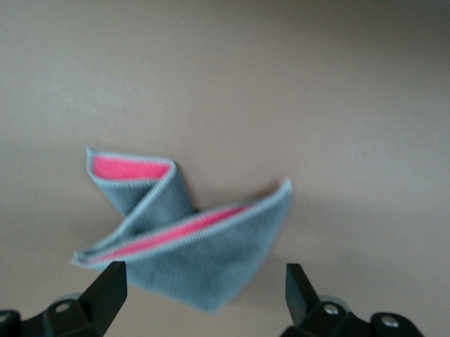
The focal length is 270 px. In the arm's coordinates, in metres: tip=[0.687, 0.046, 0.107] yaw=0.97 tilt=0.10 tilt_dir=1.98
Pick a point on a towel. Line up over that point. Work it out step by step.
Towel: at (190, 239)
Spot straight below the gripper: (209, 232)
Gap right in the image ≈ -0.017 m
Gap up in the image ≈ -0.005 m
Image right, in the arm's axes = (cos(yaw), sin(yaw)) = (cos(0.97), sin(0.97)) = (0.565, 0.825)
Image up, in the arm's axes = (-sin(yaw), cos(yaw)) = (-0.825, 0.565)
Move = gap right × image right + gap up × image up = -0.017 × (0.565, 0.825) + (-0.005) × (-0.825, 0.565) = (-0.005, -0.017) m
Goal = tip + move = (0.687, 0.046) + (-0.005, -0.017) = (0.682, 0.029) m
Distance to move = √((-0.005)² + (-0.017)²) = 0.018 m
Lined up before the move (within 0.02 m)? 0.018 < 0.02, so yes
